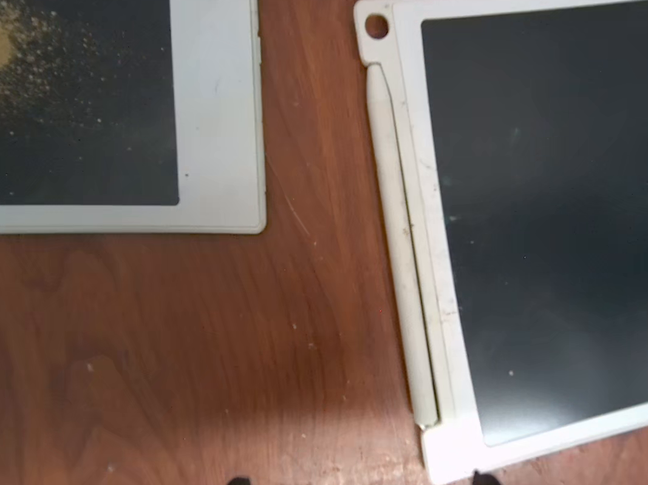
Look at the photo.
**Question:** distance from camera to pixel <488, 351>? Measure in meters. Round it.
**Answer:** Its depth is about 0.14 m.

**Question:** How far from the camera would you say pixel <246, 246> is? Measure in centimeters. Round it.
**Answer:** Its depth is about 14 cm.

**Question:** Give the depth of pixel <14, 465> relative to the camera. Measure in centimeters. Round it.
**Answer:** Roughly 14 cm.

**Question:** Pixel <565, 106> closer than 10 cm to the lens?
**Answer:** Nope.

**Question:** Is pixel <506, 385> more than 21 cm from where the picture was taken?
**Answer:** Nope.

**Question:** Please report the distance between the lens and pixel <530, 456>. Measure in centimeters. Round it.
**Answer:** 14 cm, roughly.

